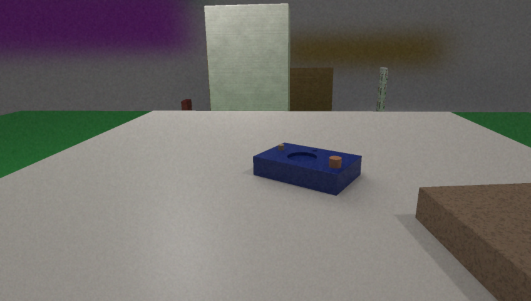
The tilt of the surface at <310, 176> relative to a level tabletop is 90°.
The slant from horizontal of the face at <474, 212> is 0°.
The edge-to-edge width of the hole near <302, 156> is 3.9 cm.
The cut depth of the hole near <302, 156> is 0.5 cm.
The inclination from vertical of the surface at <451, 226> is 0°.
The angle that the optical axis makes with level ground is 17°.
